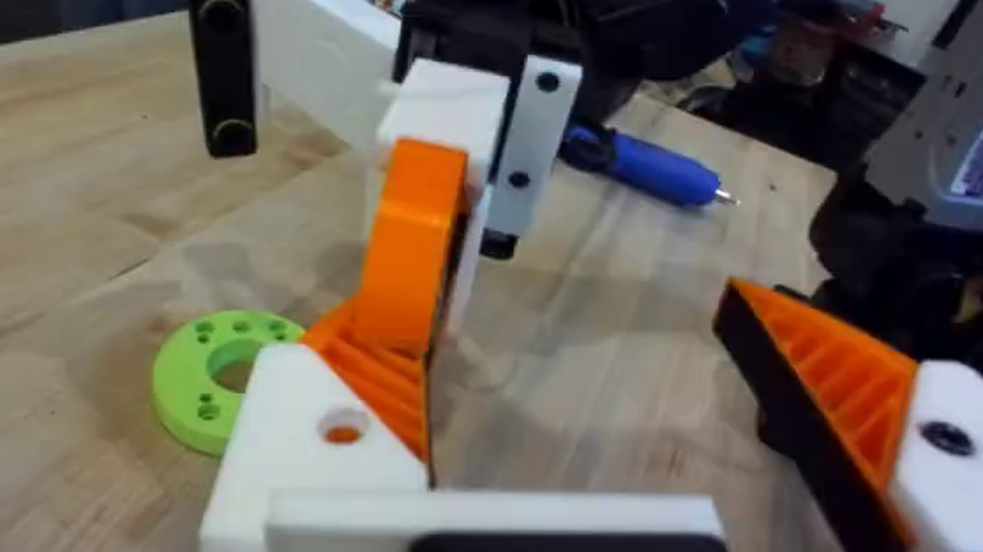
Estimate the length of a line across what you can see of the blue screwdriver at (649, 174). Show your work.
Actual span ≈ 4.4 cm
Endpoints: (644, 189), (659, 147)
Apparent span = sqrt((659 - 644)^2 + (189 - 147)^2) = 45 px
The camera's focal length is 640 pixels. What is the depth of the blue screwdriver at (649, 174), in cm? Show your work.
Distance = focal length * actual span / apparent span = 640 * 4.4 / 45 = 62.6 cm
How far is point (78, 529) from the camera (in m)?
0.27
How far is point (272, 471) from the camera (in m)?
0.10
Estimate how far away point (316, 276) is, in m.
0.44
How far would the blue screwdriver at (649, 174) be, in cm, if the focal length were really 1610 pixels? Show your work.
Distance = focal length * actual span / apparent span = 1610 * 4.4 / 45 = 157.4 cm
